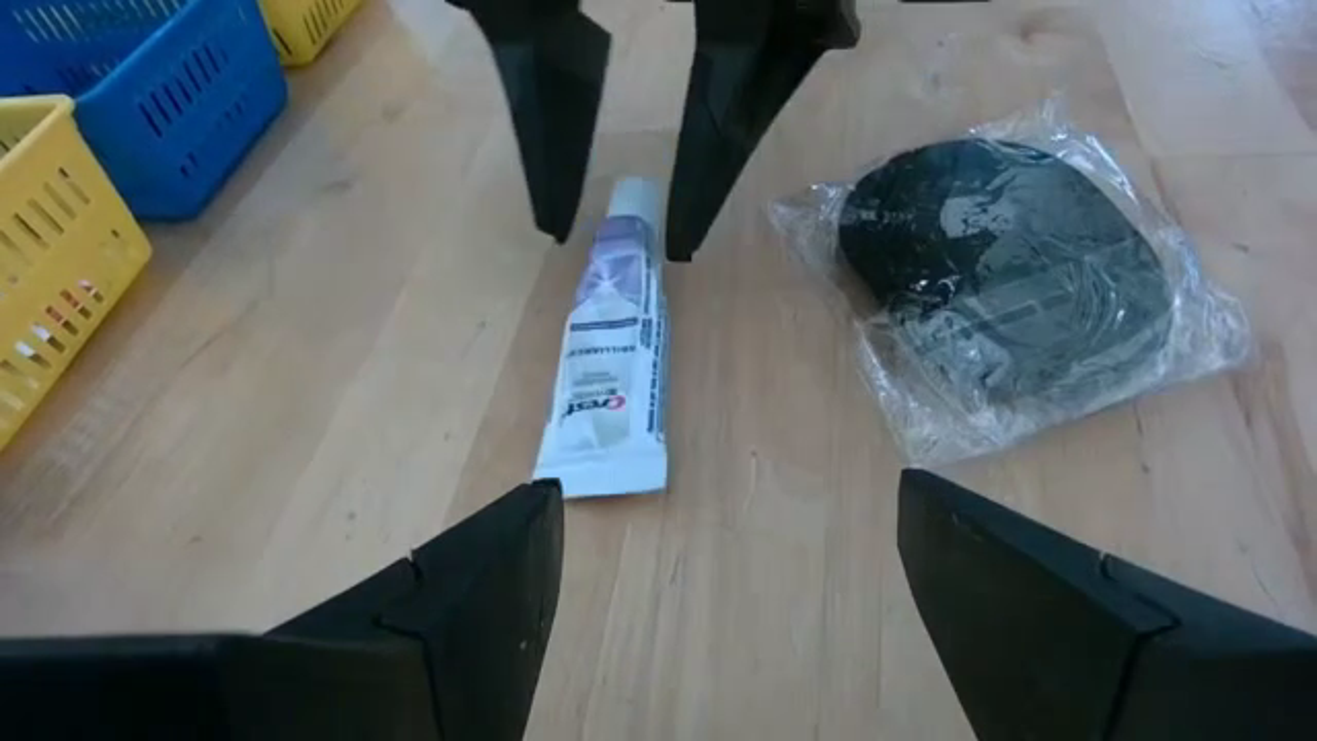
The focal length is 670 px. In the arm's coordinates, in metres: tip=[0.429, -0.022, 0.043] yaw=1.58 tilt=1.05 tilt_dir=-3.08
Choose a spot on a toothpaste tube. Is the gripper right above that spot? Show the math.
Toothpaste tube: pixel (606, 439)
Going straight down, the gripper lands at: (735, 612)
Offset right in the image ≈ -0.029 m
Offset up in the image ≈ 0.038 m
Image right, in the arm's axes = (cos(yaw), sin(yaw)) = (cos(1.58), sin(1.58)) = (-0.009, 1.000)
Image up, in the arm's axes = (-sin(yaw), cos(yaw)) = (-1.000, -0.009)
Move = offset right × image right + offset up × image up = -0.029 × (-0.009, 1.000) + 0.038 × (-1.000, -0.009) = (-0.038, -0.029) m
Target = tip + move = (0.429, -0.022) + (-0.038, -0.029) = (0.391, -0.051) m
Distance to move = √((-0.038)² + (-0.029)²) = 0.048 m
Lined up (within 0.02 m)? 0.048 ≥ 0.02, so no
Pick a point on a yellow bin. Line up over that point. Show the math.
Yellow bin: pixel (75, 250)
Going straight down, the gripper lands at: (735, 612)
Offset right in the image ≈ -0.210 m
Offset up in the image ≈ 0.119 m
Image right, in the arm's axes = (cos(yaw), sin(yaw)) = (cos(1.58), sin(1.58)) = (-0.009, 1.000)
Image up, in the arm's axes = (-sin(yaw), cos(yaw)) = (-1.000, -0.009)
Move = offset right × image right + offset up × image up = -0.210 × (-0.009, 1.000) + 0.119 × (-1.000, -0.009) = (-0.117, -0.211) m
Target = tip + move = (0.429, -0.022) + (-0.117, -0.211) = (0.312, -0.233) m
Distance to move = √((-0.117)² + (-0.211)²) = 0.241 m
Lined up to begin with (within 0.02 m)? 0.241 ≥ 0.02, so no
